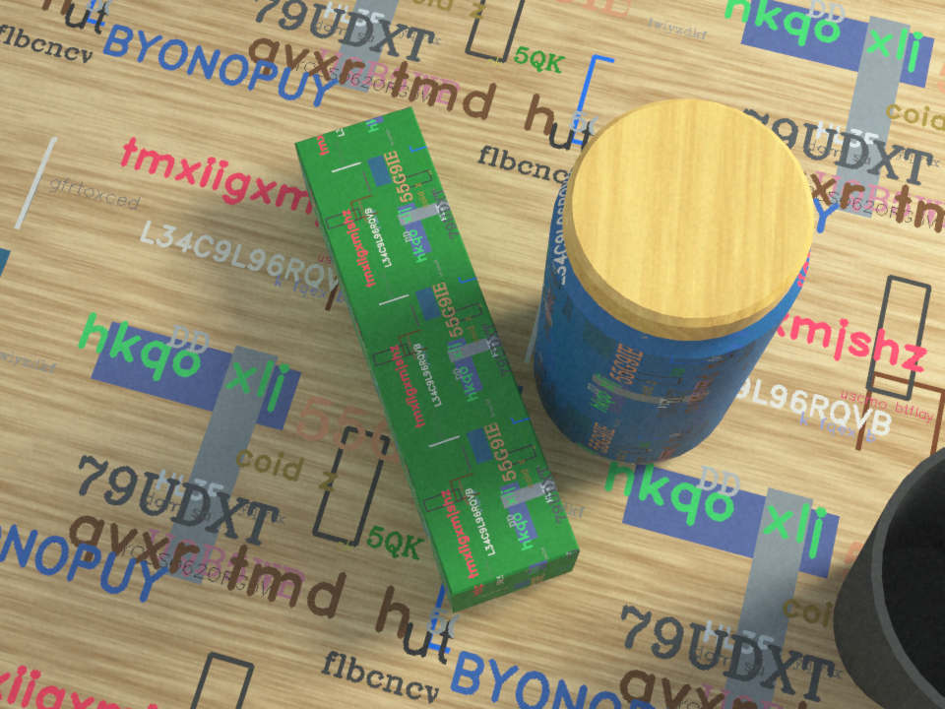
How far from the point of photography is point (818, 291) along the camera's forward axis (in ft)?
1.78

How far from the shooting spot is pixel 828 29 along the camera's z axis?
58.0 cm

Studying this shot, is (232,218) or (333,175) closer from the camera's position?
(333,175)

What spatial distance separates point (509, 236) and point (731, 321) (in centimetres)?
18.2

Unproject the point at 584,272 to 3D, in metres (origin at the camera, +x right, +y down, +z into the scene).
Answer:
(0.031, -0.023, 0.388)

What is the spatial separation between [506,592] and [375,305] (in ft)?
0.37

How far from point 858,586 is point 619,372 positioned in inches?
3.99

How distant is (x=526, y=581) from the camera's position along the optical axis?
19.40 inches

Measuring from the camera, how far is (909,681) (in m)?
0.40

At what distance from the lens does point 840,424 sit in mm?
527

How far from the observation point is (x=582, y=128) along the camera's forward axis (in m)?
0.57

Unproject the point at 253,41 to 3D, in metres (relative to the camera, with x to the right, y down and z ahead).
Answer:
(-0.090, -0.129, 0.578)

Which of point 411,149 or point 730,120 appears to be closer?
point 730,120

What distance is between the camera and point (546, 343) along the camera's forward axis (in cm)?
46.6

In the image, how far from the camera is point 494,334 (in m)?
0.49

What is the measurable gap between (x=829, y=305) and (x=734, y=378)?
0.401 ft
